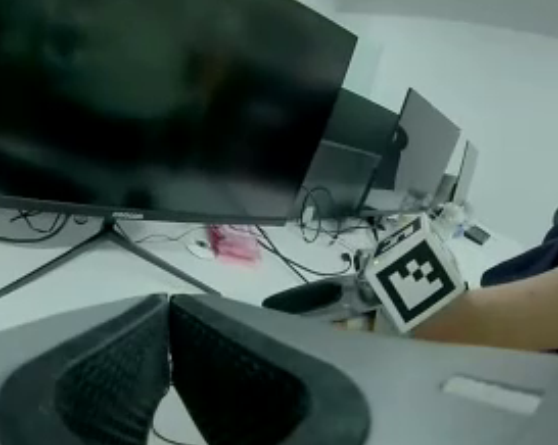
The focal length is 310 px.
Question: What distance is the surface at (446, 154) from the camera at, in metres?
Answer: 1.23 metres

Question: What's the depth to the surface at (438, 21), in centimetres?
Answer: 320 centimetres

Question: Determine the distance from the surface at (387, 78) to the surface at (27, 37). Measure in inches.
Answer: 163 inches

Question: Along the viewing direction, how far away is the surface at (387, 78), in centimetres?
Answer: 367 centimetres

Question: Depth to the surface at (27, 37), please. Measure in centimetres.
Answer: 20 centimetres

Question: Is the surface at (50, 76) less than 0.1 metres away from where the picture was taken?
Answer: no

